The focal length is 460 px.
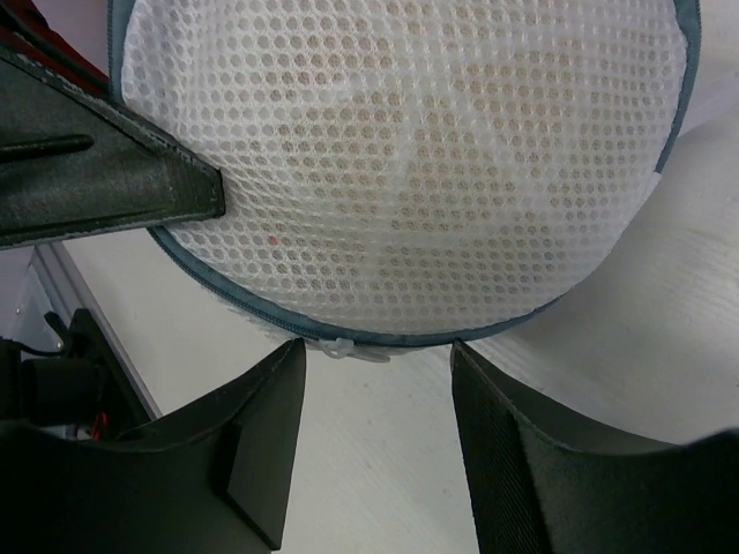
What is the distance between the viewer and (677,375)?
0.18 meters

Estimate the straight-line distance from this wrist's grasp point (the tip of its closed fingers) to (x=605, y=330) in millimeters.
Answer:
111

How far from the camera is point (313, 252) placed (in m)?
0.13

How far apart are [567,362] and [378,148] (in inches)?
5.52

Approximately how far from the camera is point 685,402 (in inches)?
6.97

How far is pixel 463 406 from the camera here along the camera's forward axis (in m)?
0.13

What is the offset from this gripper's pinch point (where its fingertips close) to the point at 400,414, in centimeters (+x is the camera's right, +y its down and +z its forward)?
(1.3, 5.6, 10.6)

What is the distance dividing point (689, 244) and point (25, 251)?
29.17 inches

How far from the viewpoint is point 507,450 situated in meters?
0.08

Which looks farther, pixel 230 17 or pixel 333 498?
pixel 333 498

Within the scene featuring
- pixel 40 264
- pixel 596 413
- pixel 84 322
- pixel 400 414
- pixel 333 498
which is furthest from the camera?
pixel 40 264

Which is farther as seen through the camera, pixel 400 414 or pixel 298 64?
pixel 400 414

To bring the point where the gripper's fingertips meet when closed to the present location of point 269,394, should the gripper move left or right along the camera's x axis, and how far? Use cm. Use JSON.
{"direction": "left", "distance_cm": 2.3}

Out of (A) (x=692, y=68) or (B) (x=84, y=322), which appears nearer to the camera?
(A) (x=692, y=68)

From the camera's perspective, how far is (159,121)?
123mm

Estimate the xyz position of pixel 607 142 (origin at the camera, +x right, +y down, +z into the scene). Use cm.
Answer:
(6.7, -4.1, 13.1)

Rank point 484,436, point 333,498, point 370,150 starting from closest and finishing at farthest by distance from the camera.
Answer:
point 484,436
point 370,150
point 333,498

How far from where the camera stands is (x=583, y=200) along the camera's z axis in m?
0.13

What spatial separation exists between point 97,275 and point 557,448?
58.3cm

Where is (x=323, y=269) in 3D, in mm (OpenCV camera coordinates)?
(-16, -4, 131)

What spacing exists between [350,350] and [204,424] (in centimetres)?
6.3

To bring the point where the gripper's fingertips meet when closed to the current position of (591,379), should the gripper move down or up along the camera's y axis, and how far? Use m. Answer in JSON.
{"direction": "down", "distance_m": 0.024}

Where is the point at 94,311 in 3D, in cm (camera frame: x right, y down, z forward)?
(-31.9, 3.0, 50.3)

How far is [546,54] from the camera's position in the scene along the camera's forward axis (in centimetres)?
11.8

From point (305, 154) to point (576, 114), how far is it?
0.248ft

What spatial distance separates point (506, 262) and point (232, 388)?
84mm

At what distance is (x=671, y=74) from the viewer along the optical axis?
13.1cm
